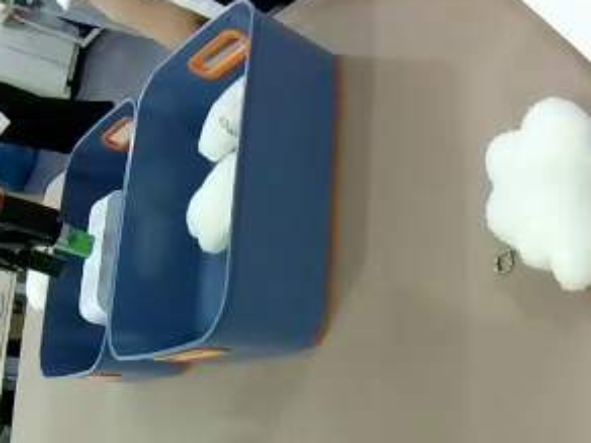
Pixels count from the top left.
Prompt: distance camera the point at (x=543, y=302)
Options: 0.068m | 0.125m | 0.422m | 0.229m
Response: 0.422m

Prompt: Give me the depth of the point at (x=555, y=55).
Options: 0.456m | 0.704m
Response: 0.456m

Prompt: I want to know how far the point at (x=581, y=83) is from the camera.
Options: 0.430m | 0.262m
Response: 0.430m

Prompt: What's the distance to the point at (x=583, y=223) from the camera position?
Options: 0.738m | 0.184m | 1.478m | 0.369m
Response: 0.369m

